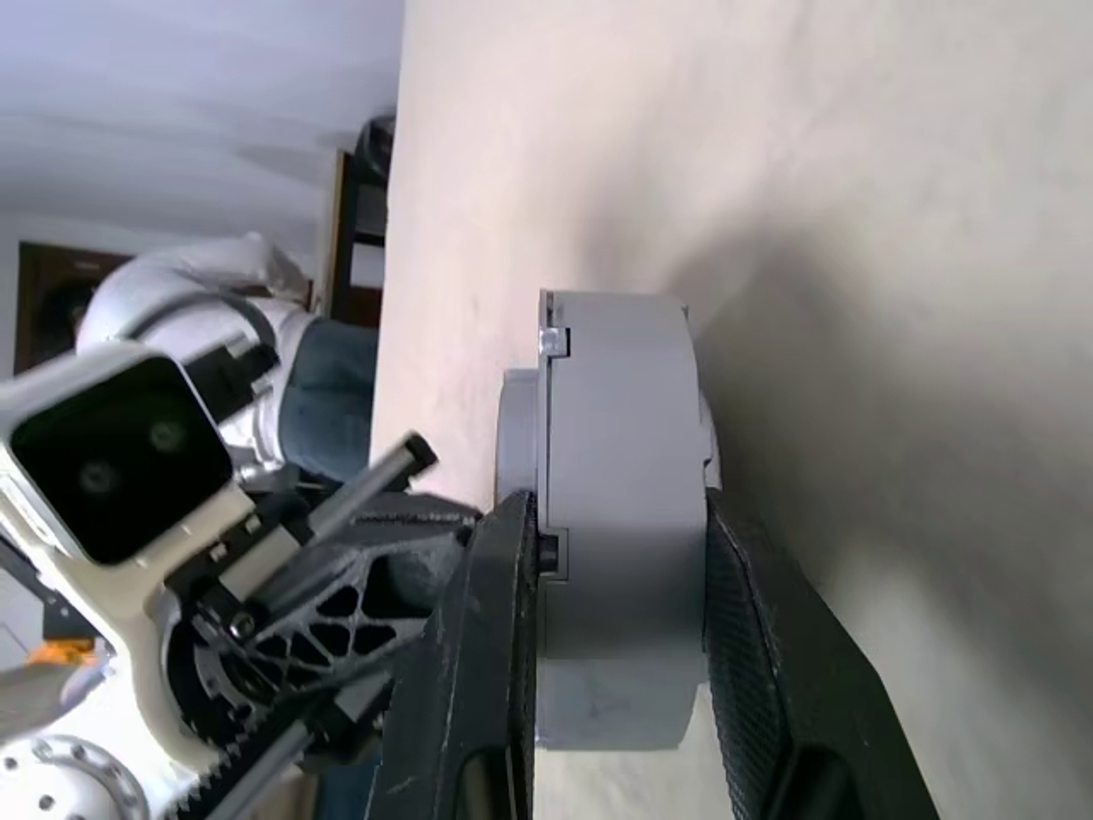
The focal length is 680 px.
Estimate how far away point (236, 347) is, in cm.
19.3
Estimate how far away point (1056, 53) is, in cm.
8.4
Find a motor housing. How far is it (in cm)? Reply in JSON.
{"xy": [619, 515], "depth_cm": 8.7}
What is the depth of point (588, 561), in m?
0.087
